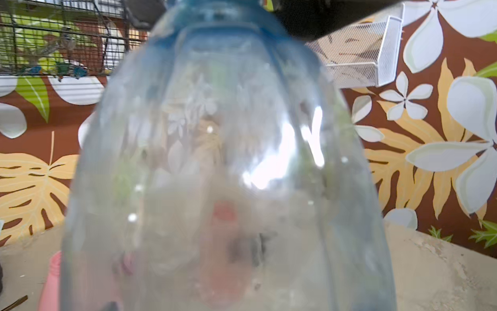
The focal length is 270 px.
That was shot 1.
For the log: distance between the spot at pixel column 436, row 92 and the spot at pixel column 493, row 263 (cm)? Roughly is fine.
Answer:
approximately 32 cm
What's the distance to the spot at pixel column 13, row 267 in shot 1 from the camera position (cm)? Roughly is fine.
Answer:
approximately 40 cm
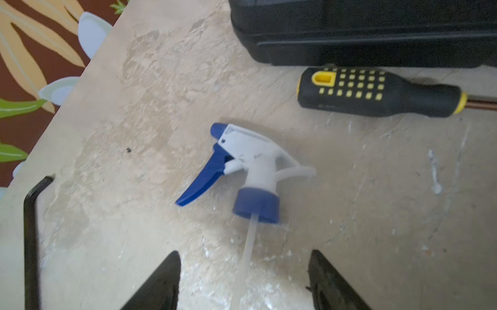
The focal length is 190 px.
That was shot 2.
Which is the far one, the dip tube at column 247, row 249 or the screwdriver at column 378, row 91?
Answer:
the dip tube
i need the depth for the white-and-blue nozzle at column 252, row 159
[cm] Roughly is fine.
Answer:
approximately 14 cm
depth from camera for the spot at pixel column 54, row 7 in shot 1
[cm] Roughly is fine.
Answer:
approximately 45 cm
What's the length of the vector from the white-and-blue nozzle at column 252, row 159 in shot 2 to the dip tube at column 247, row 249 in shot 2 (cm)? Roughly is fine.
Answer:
approximately 6 cm
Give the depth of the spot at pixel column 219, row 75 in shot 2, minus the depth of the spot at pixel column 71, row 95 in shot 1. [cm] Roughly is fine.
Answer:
-32 cm
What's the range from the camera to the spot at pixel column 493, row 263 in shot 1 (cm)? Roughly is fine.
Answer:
approximately 51 cm
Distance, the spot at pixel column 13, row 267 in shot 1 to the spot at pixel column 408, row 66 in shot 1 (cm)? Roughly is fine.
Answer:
approximately 81 cm
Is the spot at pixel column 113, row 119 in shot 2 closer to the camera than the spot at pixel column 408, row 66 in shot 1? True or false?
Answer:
true
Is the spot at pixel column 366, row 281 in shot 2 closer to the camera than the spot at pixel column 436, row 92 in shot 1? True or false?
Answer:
true
